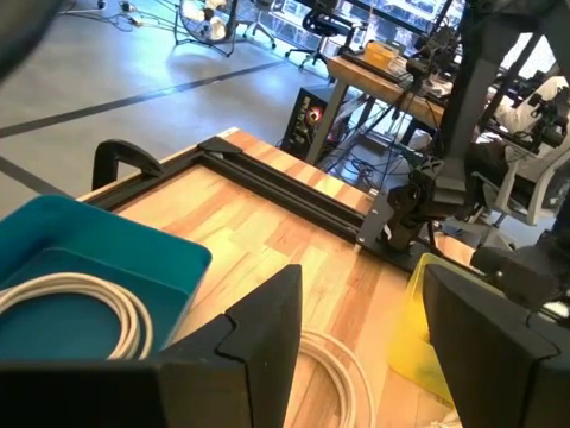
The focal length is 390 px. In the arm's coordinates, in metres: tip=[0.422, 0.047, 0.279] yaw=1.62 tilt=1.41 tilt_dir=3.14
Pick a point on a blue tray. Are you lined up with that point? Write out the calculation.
Blue tray: at (59, 237)
Spot straight below the gripper: below the image
Offset right in the image ≈ -0.242 m
Offset up in the image ≈ 0.264 m
Image right, in the arm's axes = (cos(yaw), sin(yaw)) = (cos(1.62), sin(1.62)) = (-0.049, 0.999)
Image up, in the arm's axes = (-sin(yaw), cos(yaw)) = (-0.999, -0.049)
Move = offset right × image right + offset up × image up = -0.242 × (-0.049, 0.999) + 0.264 × (-0.999, -0.049) = (-0.252, -0.255) m
Goal = tip + move = (0.422, 0.047) + (-0.252, -0.255) = (0.170, -0.208) m
Length of the move = √((-0.252)² + (-0.255)²) = 0.359 m
Lined up (within 0.02 m)? 0.359 ≥ 0.02, so no
